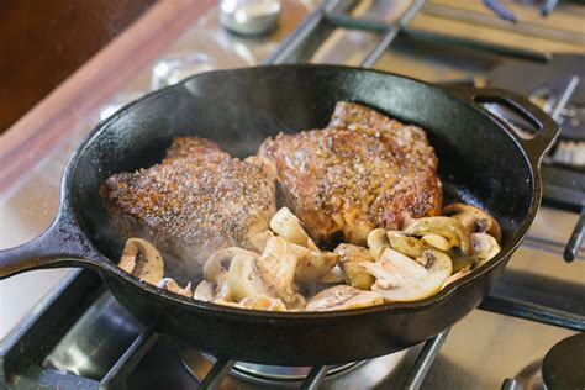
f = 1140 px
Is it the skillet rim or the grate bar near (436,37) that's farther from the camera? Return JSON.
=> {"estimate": "grate bar"}
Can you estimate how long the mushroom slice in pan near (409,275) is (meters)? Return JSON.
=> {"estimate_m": 0.05}
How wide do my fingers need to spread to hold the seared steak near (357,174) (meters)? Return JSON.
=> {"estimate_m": 0.12}
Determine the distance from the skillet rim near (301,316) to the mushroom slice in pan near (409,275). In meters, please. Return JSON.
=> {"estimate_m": 0.11}
